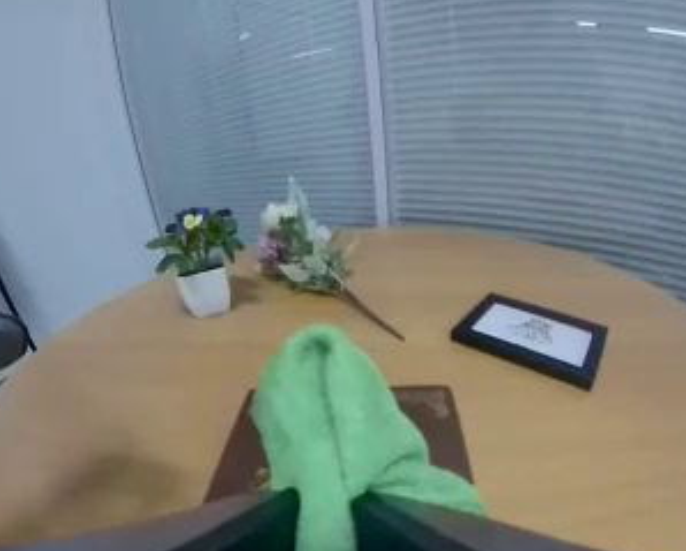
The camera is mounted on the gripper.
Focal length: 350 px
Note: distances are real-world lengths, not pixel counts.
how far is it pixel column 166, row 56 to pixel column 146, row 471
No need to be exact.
about 127 centimetres

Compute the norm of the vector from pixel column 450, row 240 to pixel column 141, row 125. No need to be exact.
about 125 centimetres

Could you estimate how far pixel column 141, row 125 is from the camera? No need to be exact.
about 121 centimetres

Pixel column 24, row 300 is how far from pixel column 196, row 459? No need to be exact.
about 143 centimetres

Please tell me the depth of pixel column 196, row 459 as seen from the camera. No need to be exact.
about 24 centimetres

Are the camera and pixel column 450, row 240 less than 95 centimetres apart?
yes

